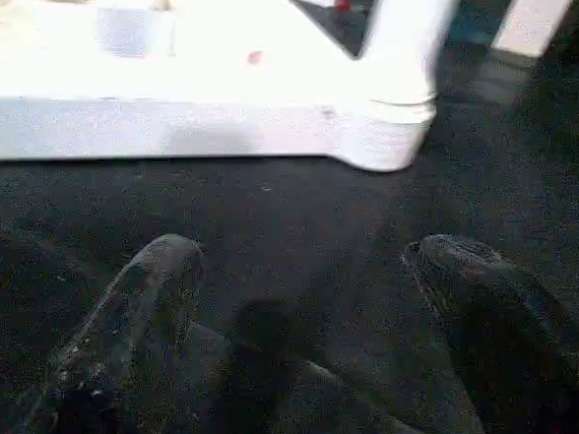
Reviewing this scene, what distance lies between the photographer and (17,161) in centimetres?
21.8

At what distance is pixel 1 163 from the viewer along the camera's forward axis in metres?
0.21

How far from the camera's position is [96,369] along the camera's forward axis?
6.0 centimetres

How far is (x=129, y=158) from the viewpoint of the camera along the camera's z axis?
236mm

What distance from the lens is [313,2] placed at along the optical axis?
70.2 centimetres

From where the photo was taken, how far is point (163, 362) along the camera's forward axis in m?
0.07

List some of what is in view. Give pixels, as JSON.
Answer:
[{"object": "dark sheet", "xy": [296, 228]}]

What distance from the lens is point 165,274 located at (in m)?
0.08

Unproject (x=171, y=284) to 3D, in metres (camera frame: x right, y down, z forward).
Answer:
(-0.025, 0.015, 0.083)

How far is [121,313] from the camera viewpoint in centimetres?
7.1

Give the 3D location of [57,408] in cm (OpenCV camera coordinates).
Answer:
(-3.3, 2.8, 5.5)
